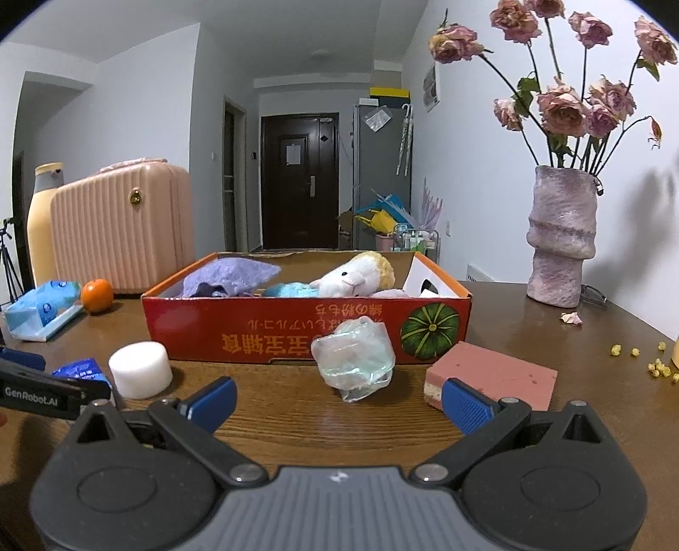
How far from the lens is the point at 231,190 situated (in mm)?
3697

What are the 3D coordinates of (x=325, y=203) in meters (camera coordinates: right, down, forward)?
(-0.225, -1.551, 4.619)

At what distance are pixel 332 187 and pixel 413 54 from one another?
2506 mm

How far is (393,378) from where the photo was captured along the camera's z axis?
11.13 inches

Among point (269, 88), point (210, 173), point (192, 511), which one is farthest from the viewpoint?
point (269, 88)

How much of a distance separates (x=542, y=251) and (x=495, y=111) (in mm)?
277

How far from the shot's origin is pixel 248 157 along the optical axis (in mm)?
3901

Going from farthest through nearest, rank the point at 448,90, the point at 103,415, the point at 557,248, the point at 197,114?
the point at 197,114, the point at 448,90, the point at 557,248, the point at 103,415

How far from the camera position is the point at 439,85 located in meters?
1.671

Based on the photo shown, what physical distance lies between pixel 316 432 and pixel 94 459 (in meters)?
0.184

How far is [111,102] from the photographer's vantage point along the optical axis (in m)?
2.022

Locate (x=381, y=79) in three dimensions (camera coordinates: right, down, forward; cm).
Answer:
(48.2, -268.0, 302.1)

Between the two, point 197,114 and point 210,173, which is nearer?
point 197,114

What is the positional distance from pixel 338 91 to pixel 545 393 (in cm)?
497.0

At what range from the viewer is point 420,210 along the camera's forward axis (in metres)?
2.498

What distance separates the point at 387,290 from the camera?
0.362 m

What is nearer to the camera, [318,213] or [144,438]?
[144,438]

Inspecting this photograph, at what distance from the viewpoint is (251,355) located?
298 mm

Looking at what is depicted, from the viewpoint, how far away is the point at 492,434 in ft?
0.228

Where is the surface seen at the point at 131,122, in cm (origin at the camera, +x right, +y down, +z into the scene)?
(-198.3, -174.8, 212.8)

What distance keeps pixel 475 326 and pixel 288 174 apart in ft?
15.195

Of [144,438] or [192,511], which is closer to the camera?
[192,511]

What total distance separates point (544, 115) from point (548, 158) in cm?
60.9
